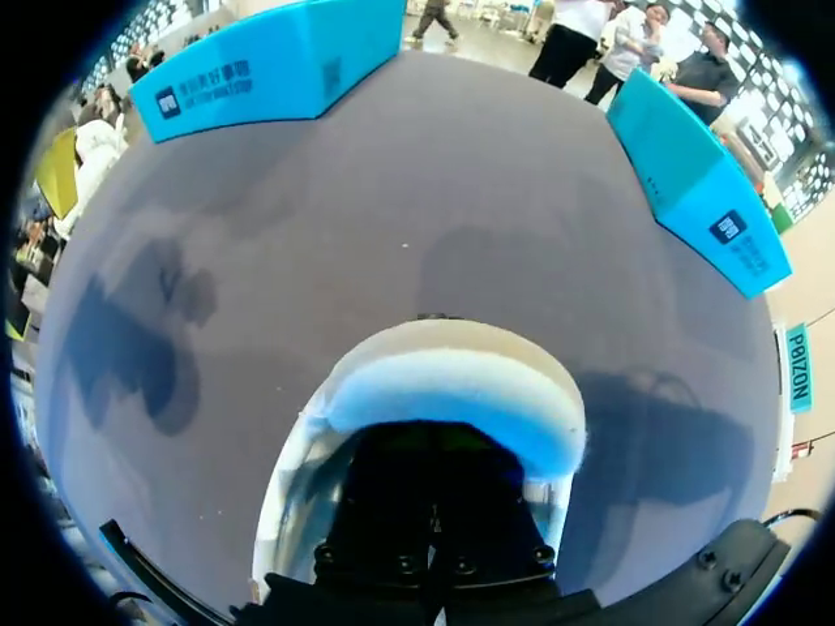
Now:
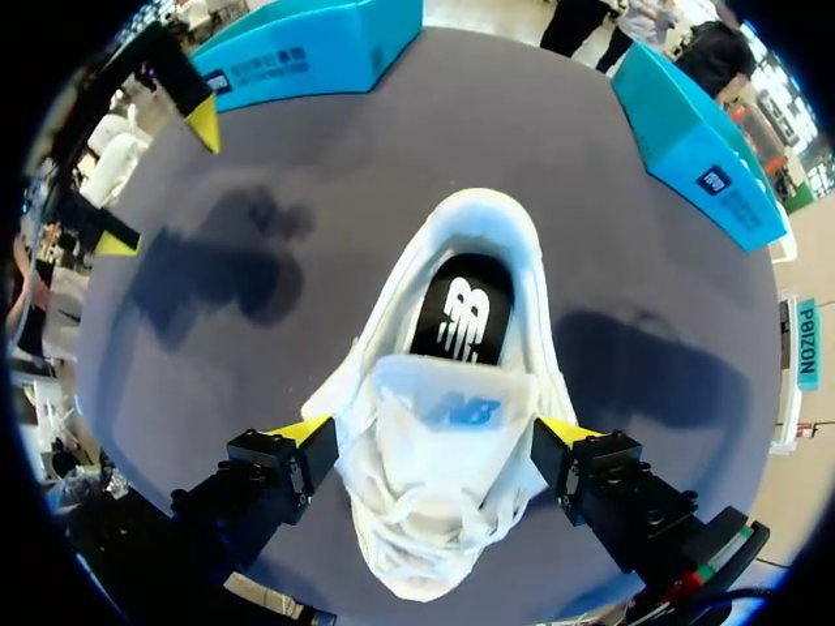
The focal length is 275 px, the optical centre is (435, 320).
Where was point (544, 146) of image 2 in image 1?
[537, 193]
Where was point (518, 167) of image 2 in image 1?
[503, 222]
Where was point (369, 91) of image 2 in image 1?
[318, 118]
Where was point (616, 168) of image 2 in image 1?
[622, 221]
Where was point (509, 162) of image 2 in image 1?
[491, 214]
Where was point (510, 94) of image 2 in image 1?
[494, 125]
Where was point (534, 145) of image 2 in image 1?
[524, 191]
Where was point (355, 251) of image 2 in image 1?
[262, 351]
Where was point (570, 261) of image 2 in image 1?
[572, 362]
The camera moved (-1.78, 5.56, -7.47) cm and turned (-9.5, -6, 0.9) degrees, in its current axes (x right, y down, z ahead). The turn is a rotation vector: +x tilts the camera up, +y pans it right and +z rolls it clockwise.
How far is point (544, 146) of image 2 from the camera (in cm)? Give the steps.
Match in image 1: (537, 193)
Lens distortion: too large to triangulate
Depth by eye ≈ 25.8 cm
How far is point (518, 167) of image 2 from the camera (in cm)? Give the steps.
Match in image 1: (503, 222)
Lens distortion: too large to triangulate
Depth by eye ≈ 24.9 cm
